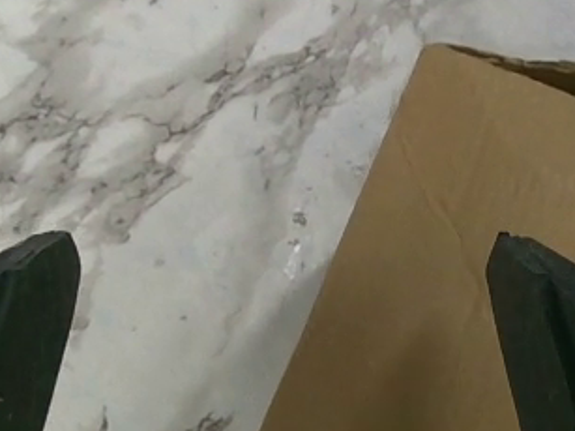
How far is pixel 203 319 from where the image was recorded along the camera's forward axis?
1.201 ft

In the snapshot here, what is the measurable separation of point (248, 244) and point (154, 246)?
0.05 m

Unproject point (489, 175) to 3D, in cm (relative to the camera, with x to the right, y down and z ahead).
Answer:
(5.2, -1.1, 18.8)

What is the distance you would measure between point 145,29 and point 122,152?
7.6cm

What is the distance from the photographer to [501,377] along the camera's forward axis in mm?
175

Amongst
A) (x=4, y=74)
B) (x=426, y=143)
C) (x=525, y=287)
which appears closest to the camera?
(x=525, y=287)

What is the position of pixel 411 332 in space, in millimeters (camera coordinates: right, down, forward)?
(30, 28, 179)

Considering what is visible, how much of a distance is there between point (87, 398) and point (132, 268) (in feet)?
0.21

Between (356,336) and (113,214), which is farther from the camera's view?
(113,214)

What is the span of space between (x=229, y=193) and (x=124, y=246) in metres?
0.06

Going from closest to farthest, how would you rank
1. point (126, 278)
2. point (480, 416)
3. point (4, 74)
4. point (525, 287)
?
point (525, 287)
point (480, 416)
point (126, 278)
point (4, 74)

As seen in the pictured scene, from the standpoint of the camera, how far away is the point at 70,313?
15.4 cm

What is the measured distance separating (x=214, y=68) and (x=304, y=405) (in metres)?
0.27

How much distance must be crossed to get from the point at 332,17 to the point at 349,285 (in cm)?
27.5

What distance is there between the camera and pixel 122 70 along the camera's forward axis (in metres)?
0.40

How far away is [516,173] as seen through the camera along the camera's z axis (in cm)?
18.8

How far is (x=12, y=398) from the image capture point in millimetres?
125

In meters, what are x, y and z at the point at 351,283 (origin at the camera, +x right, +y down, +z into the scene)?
(0.016, 0.017, 0.184)

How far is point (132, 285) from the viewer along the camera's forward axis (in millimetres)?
367

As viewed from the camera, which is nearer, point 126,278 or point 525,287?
point 525,287

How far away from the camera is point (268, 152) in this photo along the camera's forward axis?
0.40m

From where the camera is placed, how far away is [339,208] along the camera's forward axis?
0.39 m

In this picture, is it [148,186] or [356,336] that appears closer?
[356,336]
